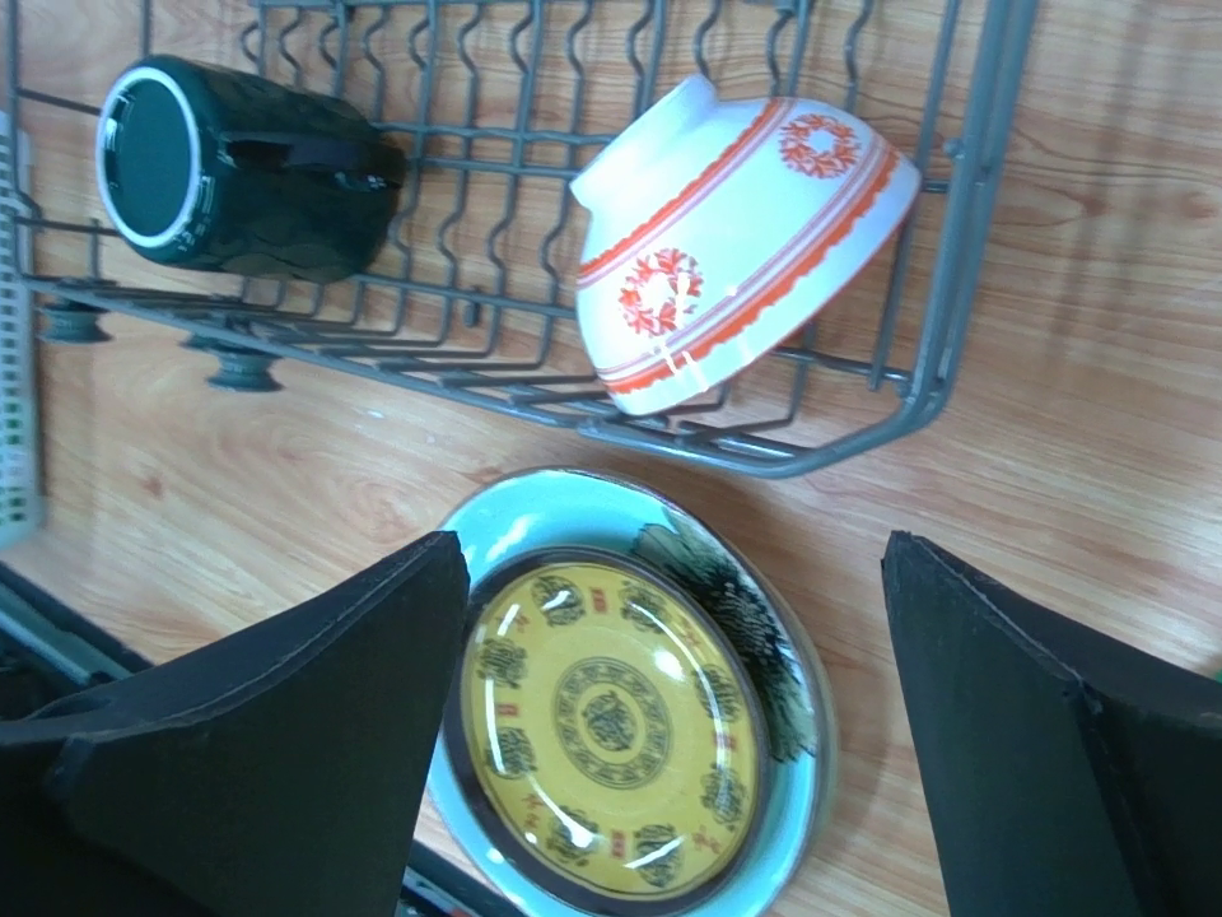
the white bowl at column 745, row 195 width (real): 9.3 centimeters
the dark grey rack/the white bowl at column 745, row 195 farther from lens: the dark grey rack
